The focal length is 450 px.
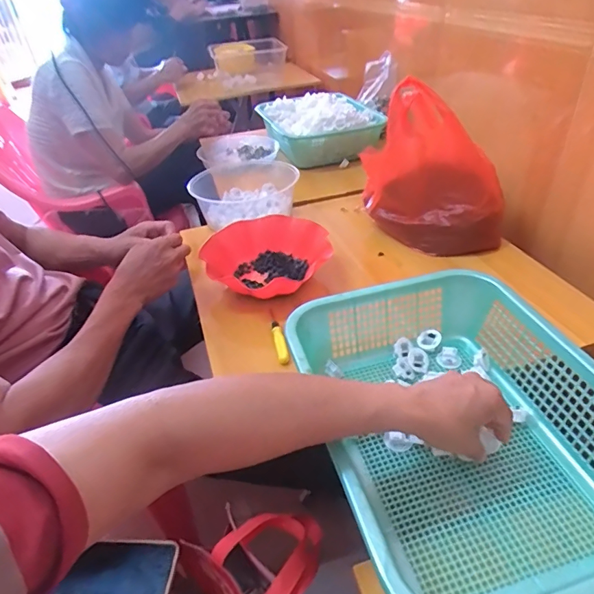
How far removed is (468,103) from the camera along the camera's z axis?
1036 millimetres

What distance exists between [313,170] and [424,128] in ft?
1.67

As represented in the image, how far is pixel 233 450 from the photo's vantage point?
14.06 inches

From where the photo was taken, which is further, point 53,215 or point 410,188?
point 53,215

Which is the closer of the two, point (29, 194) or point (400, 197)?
point (400, 197)

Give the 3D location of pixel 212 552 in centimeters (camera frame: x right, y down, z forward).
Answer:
(-12.0, 36.3, 63.9)

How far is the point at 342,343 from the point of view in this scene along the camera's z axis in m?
0.63

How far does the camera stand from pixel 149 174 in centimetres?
132.9

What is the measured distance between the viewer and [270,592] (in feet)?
1.97

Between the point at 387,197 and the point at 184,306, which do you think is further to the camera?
the point at 184,306

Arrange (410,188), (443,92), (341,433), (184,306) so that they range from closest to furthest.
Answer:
(341,433), (410,188), (184,306), (443,92)

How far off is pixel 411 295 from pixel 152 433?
1.354 ft

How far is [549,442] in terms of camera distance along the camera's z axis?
1.694 ft

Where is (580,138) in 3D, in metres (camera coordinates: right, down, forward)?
(0.494, -0.276, 0.784)

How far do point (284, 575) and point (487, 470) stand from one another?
1.031ft

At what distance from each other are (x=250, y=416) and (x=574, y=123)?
0.79m

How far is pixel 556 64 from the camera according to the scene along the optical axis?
2.635ft

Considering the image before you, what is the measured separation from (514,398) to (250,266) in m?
0.51

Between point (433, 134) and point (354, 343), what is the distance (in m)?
0.42

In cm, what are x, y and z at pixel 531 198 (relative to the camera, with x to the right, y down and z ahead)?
(47.8, -20.1, 91.9)

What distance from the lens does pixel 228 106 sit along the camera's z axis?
251.8 centimetres

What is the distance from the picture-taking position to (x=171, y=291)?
1002mm

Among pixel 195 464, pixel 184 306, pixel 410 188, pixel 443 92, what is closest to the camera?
pixel 195 464
